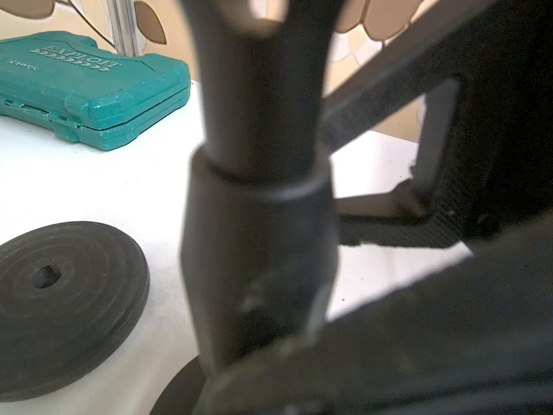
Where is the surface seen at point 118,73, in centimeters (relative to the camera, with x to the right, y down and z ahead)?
(-19.5, -15.4, 31.2)

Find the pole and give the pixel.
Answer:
(259,223)

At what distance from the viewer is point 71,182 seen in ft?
0.801

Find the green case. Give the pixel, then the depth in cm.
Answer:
[68, 85], 26.9 cm

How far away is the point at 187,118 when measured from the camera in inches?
14.69

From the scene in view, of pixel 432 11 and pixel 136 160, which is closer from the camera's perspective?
pixel 432 11

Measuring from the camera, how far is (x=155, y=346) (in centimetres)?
15.6

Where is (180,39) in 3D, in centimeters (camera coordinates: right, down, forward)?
(-20.3, -32.9, 54.2)

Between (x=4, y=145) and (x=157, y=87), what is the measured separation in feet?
0.572

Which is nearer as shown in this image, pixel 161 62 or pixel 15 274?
pixel 15 274

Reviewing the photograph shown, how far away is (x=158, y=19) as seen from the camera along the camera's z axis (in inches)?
20.89

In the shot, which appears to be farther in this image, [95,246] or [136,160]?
[136,160]

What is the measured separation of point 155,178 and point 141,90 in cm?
10.9

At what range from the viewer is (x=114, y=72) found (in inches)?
12.44

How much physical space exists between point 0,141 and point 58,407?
0.952ft

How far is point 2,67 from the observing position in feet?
0.900

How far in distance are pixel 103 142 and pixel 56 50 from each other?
0.182m

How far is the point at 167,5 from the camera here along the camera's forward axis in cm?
51.1

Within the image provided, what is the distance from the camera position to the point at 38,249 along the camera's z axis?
0.164m
